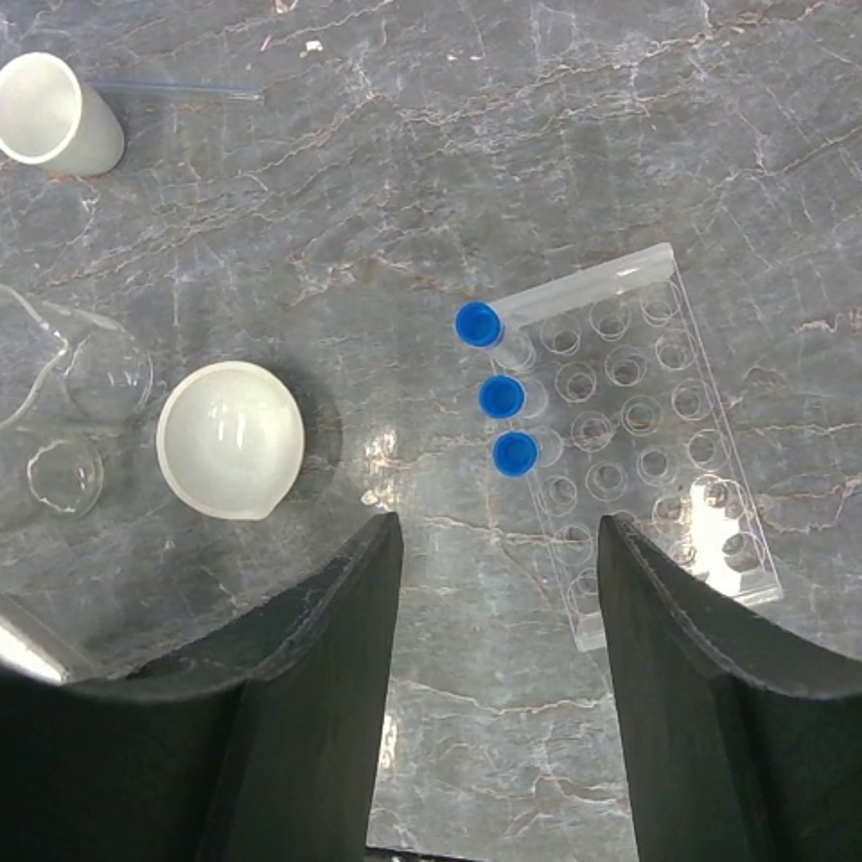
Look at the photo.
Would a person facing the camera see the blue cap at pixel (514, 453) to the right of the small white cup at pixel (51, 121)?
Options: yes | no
no

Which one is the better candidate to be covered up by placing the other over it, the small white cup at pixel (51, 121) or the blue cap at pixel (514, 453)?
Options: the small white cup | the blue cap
the blue cap

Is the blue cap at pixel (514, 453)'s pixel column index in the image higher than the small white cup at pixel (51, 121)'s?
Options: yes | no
yes

